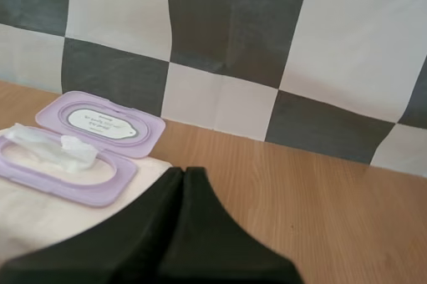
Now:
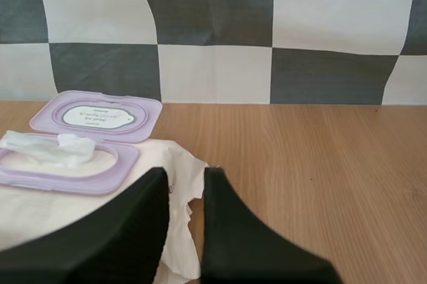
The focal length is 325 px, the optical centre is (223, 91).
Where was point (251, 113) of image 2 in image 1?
[245, 147]
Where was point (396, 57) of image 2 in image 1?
[393, 124]
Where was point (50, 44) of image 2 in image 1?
[66, 39]
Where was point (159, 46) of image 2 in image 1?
[170, 64]
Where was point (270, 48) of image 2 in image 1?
[276, 90]
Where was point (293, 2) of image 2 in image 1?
[308, 52]
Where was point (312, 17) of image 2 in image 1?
[322, 70]
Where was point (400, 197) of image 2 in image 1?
[374, 263]
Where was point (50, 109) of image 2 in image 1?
[57, 106]
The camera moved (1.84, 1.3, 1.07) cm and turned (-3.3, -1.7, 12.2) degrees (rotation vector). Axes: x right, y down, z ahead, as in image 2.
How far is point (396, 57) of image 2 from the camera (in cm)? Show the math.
In image 1: (393, 124)
Lens distortion: small
With the camera's turn undone = (393, 124) rotated by (3.3, 1.7, -12.2) degrees = (406, 68)
Parallax in y = 68 - 57 = 11 px
Pixels from centre = 68 - 91 = -23 px
Depth = (focal length × move down - pixels from centre × move ahead) / parallax = (325 × 1.3 - (-23) × 1.07) / 11 = (422.5 - (-24.61)) / 11 = 447.11 / 11 = 40.6 cm
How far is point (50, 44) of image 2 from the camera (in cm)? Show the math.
In image 1: (66, 39)
Lens distortion: small
With the camera's turn undone = (66, 39) rotated by (3.3, 1.7, -12.2) degrees = (67, 54)
Parallax in x = 67 - 50 = 17 px
Pixels from centre = 67 - 223 = -156 px
Depth = (focal length × move right - pixels from centre × move ahead) / parallax = (325 × 1.84 - (-156) × 1.07) / 17 = (598 - (-166.92)) / 17 = 764.92 / 17 = 45.0 cm
